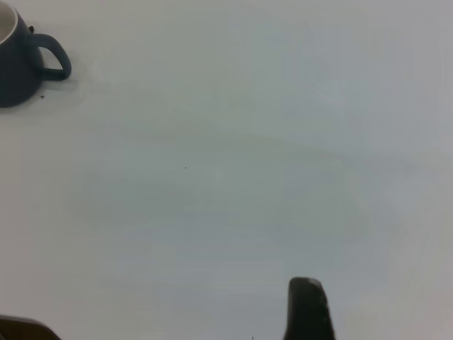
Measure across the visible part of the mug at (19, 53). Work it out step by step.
Real size ≈ 9.8 cm
Endpoints: (19, 15), (19, 103)
Size in pixels = 103 - 15 = 88 px
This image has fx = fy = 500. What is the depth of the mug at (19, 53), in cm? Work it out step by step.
Depth = focal length × real size / size in pixels = 500 × 9.8 / 88 = 55.7 cm
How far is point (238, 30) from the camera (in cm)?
63.0
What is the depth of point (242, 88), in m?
0.58
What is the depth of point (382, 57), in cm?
61.1
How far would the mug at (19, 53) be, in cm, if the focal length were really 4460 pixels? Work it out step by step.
Depth = focal length × real size / size in pixels = 4460 × 9.8 / 88 = 496.7 cm
